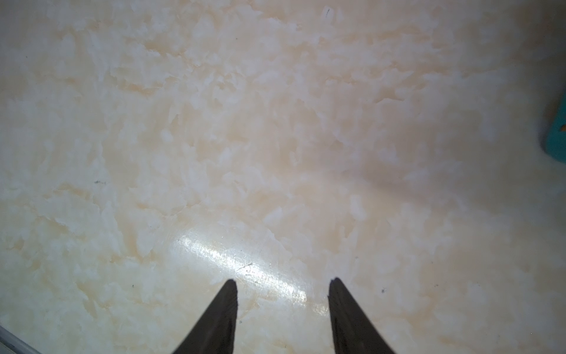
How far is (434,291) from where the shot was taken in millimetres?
189

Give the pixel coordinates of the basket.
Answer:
[558,138]

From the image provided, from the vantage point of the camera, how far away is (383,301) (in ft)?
0.645

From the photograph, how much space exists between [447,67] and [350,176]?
13.1 centimetres

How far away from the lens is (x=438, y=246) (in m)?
0.189

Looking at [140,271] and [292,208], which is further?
[140,271]

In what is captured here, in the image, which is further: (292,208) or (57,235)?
(57,235)

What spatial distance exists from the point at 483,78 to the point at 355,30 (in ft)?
0.411

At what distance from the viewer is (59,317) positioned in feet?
0.850

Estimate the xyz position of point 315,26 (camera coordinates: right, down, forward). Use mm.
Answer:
(35, -146, 207)

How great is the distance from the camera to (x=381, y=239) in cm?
19.7

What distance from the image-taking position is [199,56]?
0.227 m

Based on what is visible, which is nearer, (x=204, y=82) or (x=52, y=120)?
(x=204, y=82)

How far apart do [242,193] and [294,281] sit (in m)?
0.104

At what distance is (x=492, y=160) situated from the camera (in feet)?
0.598

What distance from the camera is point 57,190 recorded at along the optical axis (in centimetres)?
25.9

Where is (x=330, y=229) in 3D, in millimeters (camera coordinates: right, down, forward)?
(50, 51, 204)

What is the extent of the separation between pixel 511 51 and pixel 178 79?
33.3 cm
